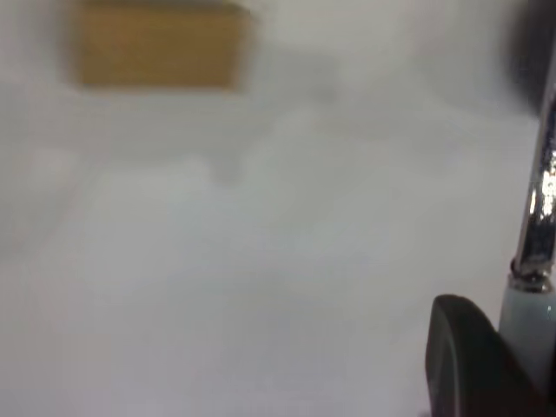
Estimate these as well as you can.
the spot at column 542, row 14 to the spot at column 90, row 140 depth separation: 4.5 cm
dist the spot at column 542, row 14 to the spot at column 355, row 312: 19.2 cm
the spot at column 372, row 292 camera range: 32.2 cm
deeper object, the spot at column 135, row 170 vs the spot at column 367, row 342: the spot at column 367, row 342
the spot at column 131, row 345 depth estimate: 28.1 cm
distance camera to the spot at column 355, row 312: 32.4 cm
